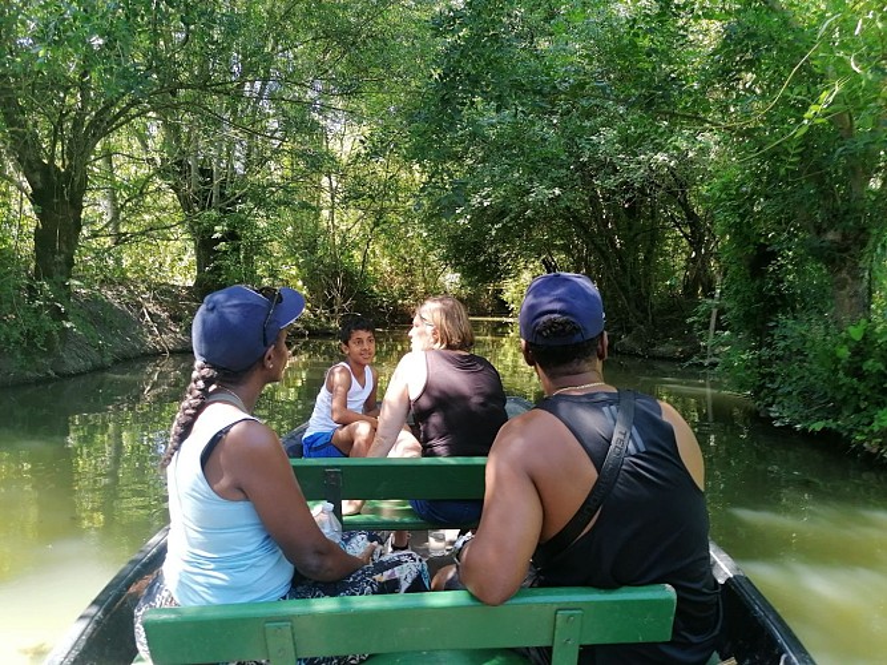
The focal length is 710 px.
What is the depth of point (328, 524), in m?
2.439
